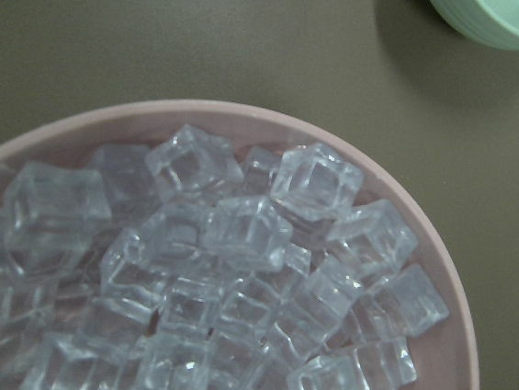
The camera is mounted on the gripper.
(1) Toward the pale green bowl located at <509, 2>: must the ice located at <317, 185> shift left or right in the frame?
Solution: right
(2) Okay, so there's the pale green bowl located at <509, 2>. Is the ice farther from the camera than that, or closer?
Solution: closer
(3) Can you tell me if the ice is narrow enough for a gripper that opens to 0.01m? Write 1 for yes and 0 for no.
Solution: 0
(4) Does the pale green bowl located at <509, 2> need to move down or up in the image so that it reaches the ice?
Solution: down
